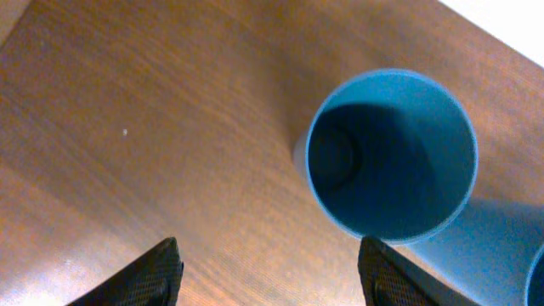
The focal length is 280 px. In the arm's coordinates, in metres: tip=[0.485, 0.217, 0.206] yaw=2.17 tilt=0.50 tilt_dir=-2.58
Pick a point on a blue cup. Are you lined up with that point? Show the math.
Blue cup: at (386, 154)
Going straight down, the gripper lands at: (268, 191)
Error right in the image ≈ 0.108 m
Error up in the image ≈ 0.040 m
Image right, in the arm's axes = (cos(yaw), sin(yaw)) = (cos(2.17), sin(2.17)) = (-0.564, 0.826)
Image up, in the arm's axes = (-sin(yaw), cos(yaw)) = (-0.826, -0.564)
Move = error right · image right + error up · image up = 0.108 · (-0.564, 0.826) + 0.040 · (-0.826, -0.564) = (-0.094, 0.067) m
Target = tip + move = (0.485, 0.217) + (-0.094, 0.067) = (0.391, 0.284) m
Distance to move = √((-0.094)² + 0.067²) = 0.115 m
Lined up (within 0.02 m)? 0.115 ≥ 0.02, so no
